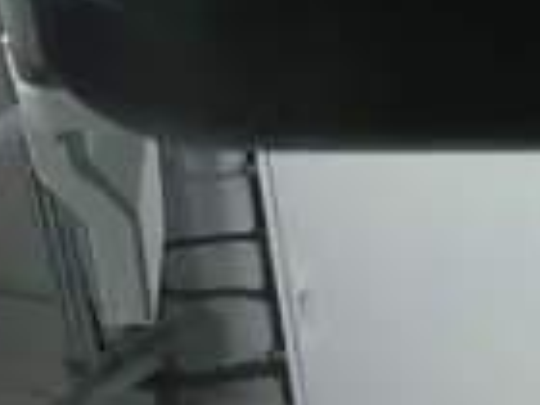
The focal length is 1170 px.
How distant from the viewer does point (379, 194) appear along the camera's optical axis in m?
1.614

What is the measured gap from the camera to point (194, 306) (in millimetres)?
2206

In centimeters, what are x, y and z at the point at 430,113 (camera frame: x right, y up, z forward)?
(1.3, 0.7, 9.3)

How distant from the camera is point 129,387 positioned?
7.102ft

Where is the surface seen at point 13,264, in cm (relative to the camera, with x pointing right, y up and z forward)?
(-57.6, -13.9, 263.4)

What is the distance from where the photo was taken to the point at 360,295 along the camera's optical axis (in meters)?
1.695

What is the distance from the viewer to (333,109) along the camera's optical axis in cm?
9.3

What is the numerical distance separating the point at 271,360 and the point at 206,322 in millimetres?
163

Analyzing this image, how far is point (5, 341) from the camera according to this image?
2733mm

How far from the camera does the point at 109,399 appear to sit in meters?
2.037

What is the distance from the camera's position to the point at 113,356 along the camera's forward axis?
6.807ft

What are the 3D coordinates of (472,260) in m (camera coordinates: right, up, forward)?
(0.269, -0.077, 1.556)

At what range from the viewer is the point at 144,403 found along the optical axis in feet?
7.357
